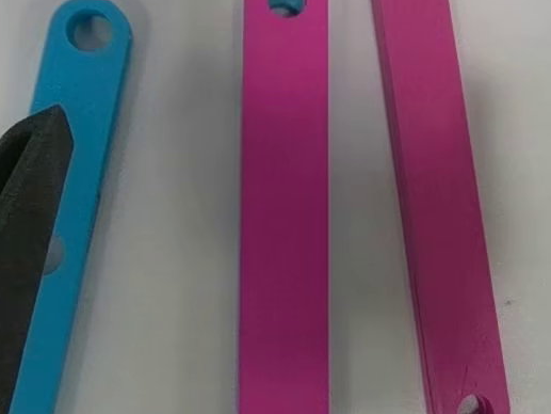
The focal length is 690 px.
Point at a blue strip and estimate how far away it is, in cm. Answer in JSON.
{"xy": [79, 82], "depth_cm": 15.8}
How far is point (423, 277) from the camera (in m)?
0.162
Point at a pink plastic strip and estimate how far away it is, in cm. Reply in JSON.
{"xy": [420, 66], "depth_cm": 17.0}
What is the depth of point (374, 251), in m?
0.169
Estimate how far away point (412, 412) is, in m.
0.164
